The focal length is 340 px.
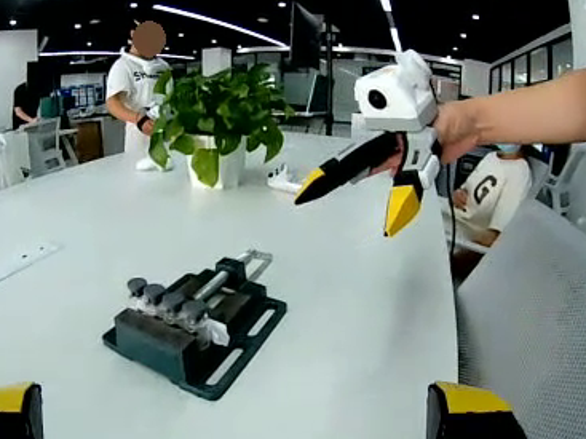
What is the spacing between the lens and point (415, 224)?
2.211 feet

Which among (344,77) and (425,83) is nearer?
(425,83)

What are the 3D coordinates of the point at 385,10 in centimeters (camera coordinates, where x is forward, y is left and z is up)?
(429.4, -154.9, 315.0)

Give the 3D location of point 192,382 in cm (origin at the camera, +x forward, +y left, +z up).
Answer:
(24.5, 7.9, -13.4)

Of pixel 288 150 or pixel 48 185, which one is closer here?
pixel 48 185

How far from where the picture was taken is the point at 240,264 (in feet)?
1.217

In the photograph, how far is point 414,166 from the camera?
0.988ft

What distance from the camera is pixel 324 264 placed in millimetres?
480

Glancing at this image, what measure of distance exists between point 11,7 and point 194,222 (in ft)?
17.719

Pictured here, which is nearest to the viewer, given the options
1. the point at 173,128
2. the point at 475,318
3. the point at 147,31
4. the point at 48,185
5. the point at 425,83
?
the point at 425,83

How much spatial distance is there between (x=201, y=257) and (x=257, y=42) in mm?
6003

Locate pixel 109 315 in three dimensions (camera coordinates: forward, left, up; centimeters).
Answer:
(32.1, 20.0, -10.5)

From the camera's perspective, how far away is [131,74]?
1.381 meters

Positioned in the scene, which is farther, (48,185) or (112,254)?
(48,185)

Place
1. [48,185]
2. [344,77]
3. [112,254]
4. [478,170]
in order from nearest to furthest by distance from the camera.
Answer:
[112,254] → [48,185] → [478,170] → [344,77]

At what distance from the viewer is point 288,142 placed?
4.834ft

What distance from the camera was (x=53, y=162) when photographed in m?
2.536

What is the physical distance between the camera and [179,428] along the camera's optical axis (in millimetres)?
206

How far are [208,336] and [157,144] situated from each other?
57.2 cm

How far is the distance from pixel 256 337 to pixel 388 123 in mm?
262

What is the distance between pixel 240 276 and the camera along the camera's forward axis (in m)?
0.363

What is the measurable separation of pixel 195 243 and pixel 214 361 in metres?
0.268

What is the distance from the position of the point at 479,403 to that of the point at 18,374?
0.345 meters
